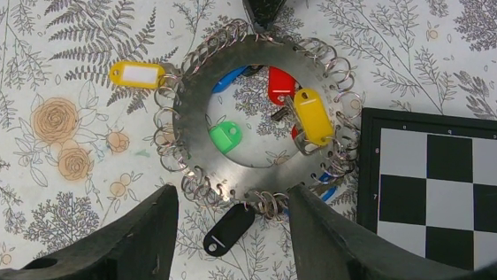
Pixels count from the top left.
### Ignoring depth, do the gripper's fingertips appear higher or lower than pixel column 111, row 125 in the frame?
lower

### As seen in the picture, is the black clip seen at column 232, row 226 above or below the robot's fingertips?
below

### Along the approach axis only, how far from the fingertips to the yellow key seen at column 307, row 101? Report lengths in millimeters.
~144 mm

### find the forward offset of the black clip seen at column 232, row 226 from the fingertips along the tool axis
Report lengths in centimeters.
~6 cm

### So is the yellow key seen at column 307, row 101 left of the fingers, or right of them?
right

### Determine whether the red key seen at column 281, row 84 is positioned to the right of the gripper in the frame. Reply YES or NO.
YES

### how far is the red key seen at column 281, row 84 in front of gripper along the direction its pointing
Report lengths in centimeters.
~16 cm

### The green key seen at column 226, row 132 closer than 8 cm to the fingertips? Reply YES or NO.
NO

